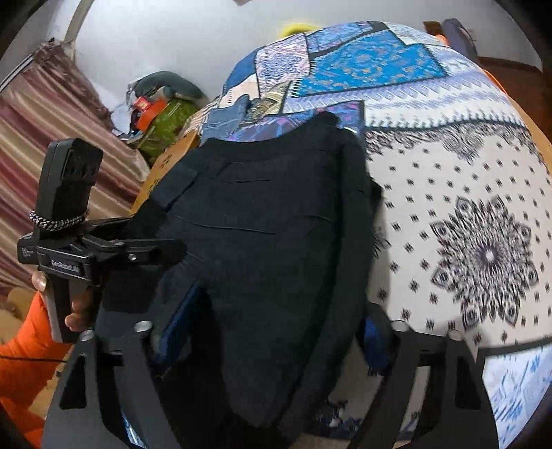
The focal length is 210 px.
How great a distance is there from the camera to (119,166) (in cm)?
139.3

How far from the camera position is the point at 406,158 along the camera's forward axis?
162 mm

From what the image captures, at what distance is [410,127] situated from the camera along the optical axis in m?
0.173

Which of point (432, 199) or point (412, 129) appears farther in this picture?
point (412, 129)

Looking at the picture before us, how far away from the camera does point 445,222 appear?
0.393 ft

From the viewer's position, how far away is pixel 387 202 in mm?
149

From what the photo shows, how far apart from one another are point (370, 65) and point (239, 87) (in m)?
0.417

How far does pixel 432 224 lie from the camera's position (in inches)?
4.89

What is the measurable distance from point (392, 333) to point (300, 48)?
66.6 centimetres

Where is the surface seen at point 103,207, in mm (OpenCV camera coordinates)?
(-1284, -171, 1275)

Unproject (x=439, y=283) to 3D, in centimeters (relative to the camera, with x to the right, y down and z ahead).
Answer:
(10.9, 3.4, 10.2)

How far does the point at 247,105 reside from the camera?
0.445m

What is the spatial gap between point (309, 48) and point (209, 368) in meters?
0.672

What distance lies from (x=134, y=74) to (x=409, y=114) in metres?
2.110

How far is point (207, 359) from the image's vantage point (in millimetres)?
91

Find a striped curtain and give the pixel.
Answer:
(26,135)

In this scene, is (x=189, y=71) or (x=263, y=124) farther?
(x=189, y=71)

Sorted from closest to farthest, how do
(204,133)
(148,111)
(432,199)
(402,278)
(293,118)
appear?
1. (402,278)
2. (432,199)
3. (293,118)
4. (204,133)
5. (148,111)
